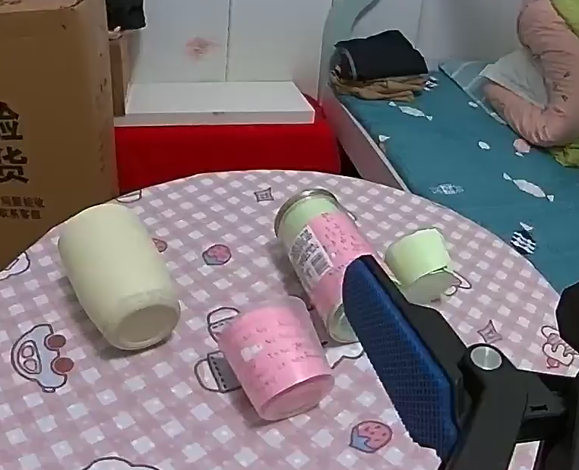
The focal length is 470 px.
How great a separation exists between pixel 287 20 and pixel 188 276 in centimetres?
145.6

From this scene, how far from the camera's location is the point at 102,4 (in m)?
1.024

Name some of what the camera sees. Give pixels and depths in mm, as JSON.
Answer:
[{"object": "small green cup", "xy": [418, 263], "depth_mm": 400}, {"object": "cream cup", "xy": [118, 279], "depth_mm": 316}, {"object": "white board", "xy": [214, 102], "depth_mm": 1523}, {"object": "cardboard box", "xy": [19, 112], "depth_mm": 909}, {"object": "small pink cup", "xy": [278, 359], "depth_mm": 297}, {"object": "bunk bed", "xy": [543, 158], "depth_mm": 1357}]

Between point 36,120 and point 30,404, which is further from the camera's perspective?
point 36,120

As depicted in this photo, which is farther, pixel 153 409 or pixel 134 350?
pixel 134 350

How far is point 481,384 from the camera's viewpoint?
0.073 m

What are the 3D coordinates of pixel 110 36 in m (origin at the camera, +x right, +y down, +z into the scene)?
(-0.512, -0.577, 1.196)

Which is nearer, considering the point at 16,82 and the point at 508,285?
the point at 508,285

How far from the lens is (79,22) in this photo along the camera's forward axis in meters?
0.838

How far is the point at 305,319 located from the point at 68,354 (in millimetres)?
182

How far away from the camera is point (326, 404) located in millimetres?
334

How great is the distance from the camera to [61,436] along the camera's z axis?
27.2cm

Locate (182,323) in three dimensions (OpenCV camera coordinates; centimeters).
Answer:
(-8.5, 7.5, 37.9)

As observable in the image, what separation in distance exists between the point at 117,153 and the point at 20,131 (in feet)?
1.436

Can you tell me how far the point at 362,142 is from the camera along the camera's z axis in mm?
1441

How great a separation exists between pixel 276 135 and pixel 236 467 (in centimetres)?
128.2

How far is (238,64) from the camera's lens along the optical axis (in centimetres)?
168.0

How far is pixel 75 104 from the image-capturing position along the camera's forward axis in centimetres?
93.4
